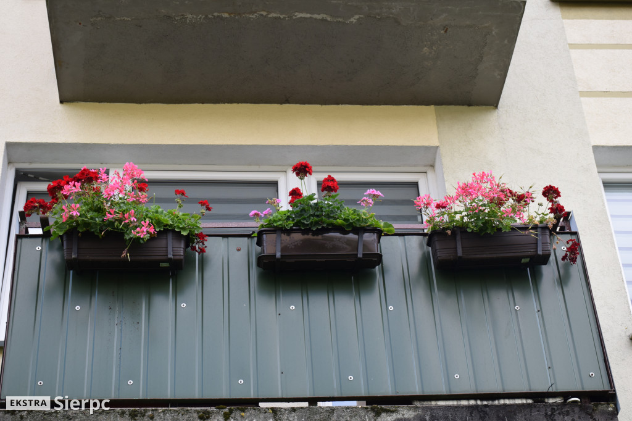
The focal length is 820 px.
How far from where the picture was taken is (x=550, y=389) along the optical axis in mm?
4723

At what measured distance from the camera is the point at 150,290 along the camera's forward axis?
4.91m

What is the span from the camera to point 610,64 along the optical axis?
688 centimetres

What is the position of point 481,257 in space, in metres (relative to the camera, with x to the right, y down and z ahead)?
(1.03, 0.29, 5.07)

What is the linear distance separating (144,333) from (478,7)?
330cm

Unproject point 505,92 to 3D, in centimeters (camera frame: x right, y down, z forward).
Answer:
(156, -97, 671)

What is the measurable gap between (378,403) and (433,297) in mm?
766

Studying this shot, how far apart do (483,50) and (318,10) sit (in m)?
1.34

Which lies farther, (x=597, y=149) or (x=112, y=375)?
(x=597, y=149)

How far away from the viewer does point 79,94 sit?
6277 mm

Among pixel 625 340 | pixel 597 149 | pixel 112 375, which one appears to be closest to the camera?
pixel 112 375

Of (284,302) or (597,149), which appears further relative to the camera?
(597,149)

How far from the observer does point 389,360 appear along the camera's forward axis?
15.6 ft

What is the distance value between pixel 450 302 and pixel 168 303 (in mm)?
1726

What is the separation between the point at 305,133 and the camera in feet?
21.0

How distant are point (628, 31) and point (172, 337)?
4772mm

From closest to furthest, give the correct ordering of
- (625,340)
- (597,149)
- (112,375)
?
1. (112,375)
2. (625,340)
3. (597,149)

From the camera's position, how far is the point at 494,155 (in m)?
6.36

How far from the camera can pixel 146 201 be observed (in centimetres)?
505

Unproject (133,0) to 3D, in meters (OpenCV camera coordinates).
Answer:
(-1.27, -1.47, 5.69)

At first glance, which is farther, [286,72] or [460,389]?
[286,72]

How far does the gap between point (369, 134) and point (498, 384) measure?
7.97 feet

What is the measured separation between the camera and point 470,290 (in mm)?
5113
